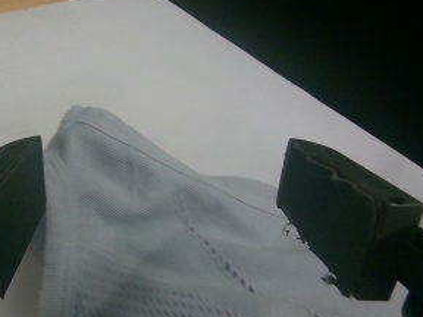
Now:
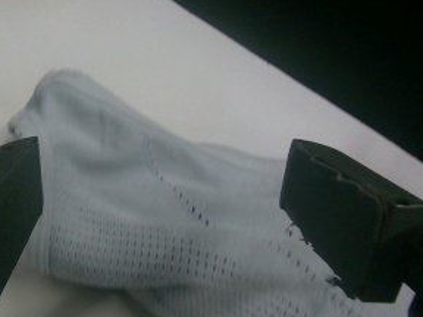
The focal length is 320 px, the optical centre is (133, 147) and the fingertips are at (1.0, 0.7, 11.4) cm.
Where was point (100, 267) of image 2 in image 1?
out of view
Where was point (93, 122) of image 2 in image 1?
[120, 169]
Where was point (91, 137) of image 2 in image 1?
[118, 185]
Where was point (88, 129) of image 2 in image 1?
[115, 177]
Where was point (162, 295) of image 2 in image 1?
out of view
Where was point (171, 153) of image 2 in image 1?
[202, 201]
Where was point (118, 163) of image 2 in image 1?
[146, 215]
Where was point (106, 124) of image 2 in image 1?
[134, 171]
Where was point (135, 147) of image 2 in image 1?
[165, 196]
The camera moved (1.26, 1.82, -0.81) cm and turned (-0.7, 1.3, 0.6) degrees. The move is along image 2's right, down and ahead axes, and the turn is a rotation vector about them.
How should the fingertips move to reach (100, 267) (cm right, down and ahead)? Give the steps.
Same point in image 1: out of view, so can't triangulate
Depth ≈ 15.1 cm
Right of the camera = (x - centre x) × depth / focal length = (100 - 133) × 15.1 / 320 = -1.6 cm
Down from the camera = (y - centre y) × depth / focal length = (267 - 147) × 15.1 / 320 = 5.7 cm
From the fingertips = (right, down, depth) - fingertips = (-1.6, 5.7, 15.1) - (1.0, 0.7, 11.4) = (-2.6, 5.0, 3.7) cm
Is that point where the fingertips would close? no
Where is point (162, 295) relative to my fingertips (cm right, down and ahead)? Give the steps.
Same point in image 1: out of view, so can't triangulate
Depth ≈ 16.2 cm
Right of the camera = (x - centre x) × depth / focal length = (162 - 133) × 16.2 / 320 = 1.5 cm
Down from the camera = (y - centre y) × depth / focal length = (295 - 147) × 16.2 / 320 = 7.5 cm
From the fingertips = (right, down, depth) - fingertips = (1.5, 7.5, 16.2) - (1.0, 0.7, 11.4) = (0.5, 6.8, 4.8) cm
Is that point where the fingertips would close? no
